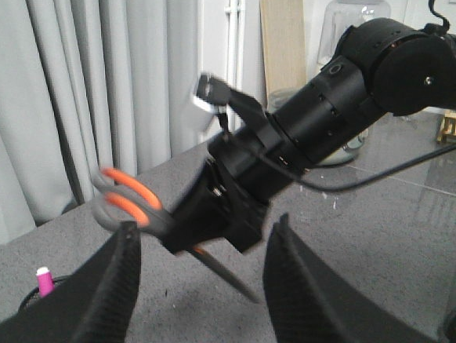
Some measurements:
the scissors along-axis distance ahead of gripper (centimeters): 16.8
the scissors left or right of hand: left
